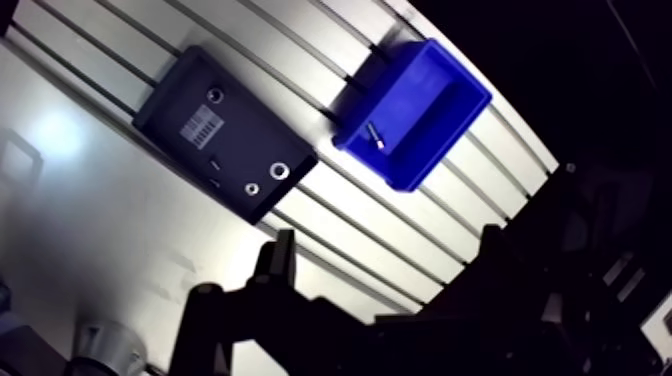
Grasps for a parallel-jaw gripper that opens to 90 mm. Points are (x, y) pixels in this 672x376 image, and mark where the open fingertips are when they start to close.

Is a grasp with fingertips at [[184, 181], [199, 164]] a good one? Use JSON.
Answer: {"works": true}

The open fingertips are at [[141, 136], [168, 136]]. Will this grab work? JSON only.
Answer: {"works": true}

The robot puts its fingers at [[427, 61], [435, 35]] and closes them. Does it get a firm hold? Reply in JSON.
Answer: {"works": true}

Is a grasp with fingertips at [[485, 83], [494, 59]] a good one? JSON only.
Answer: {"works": false, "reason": "finger_hits_object"}

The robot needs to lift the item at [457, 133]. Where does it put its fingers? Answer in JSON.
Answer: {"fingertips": [[369, 82], [391, 98]]}

